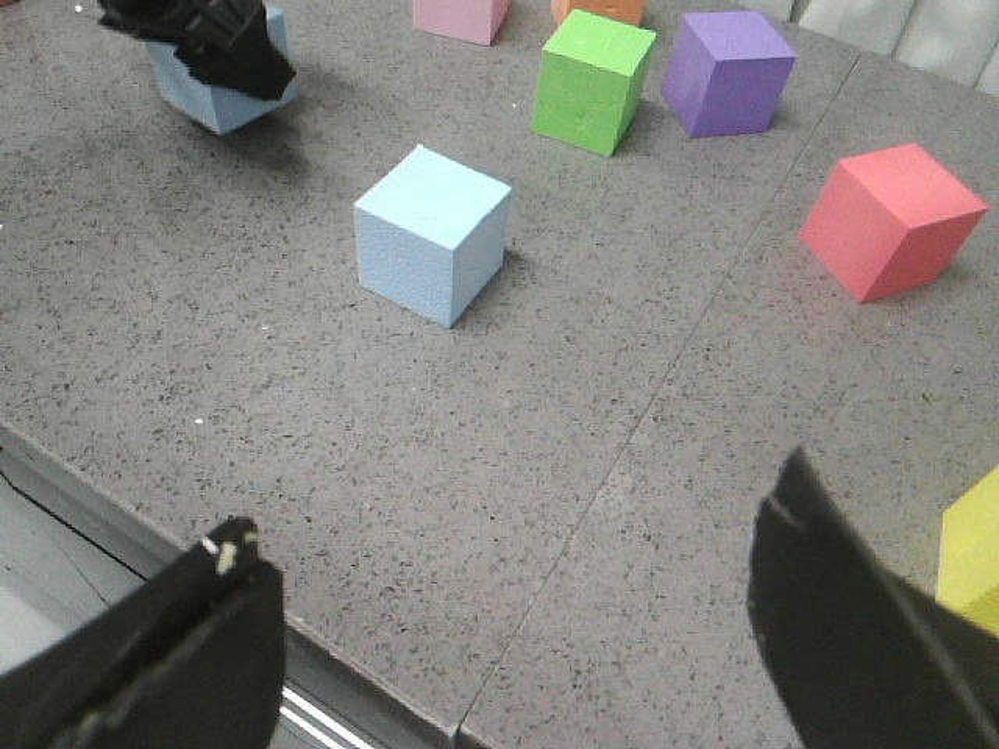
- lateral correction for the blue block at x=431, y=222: Left.
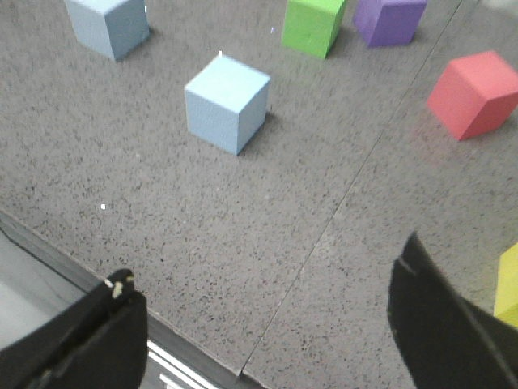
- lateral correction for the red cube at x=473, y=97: Right.
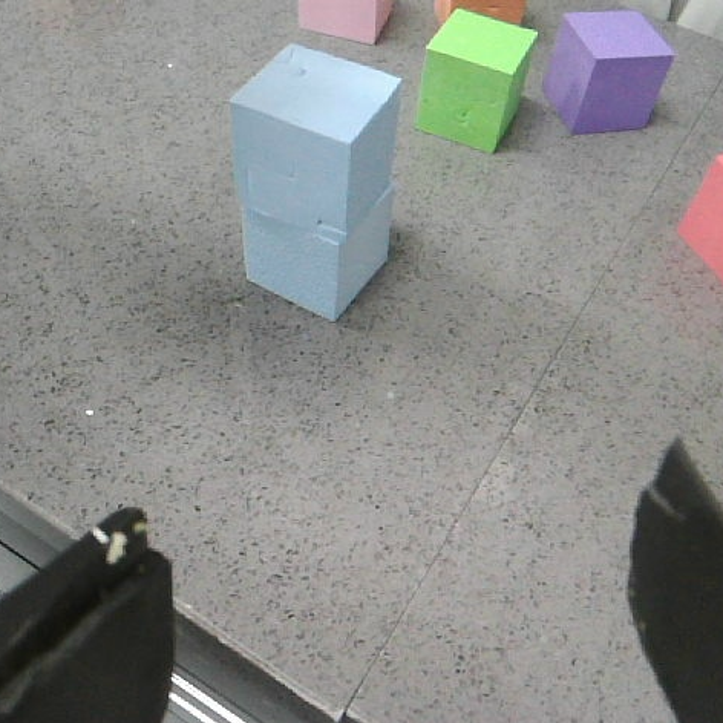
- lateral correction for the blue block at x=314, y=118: Left.
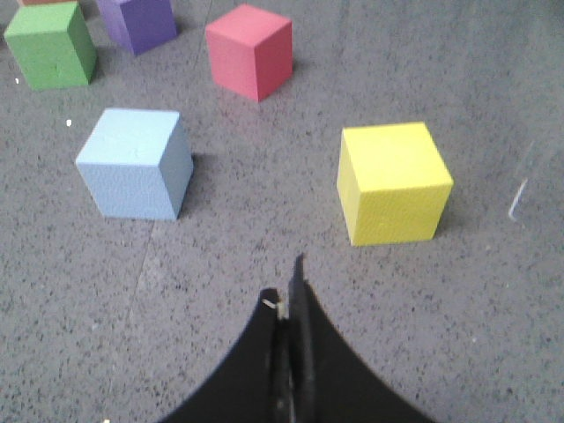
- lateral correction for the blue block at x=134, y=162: Left.
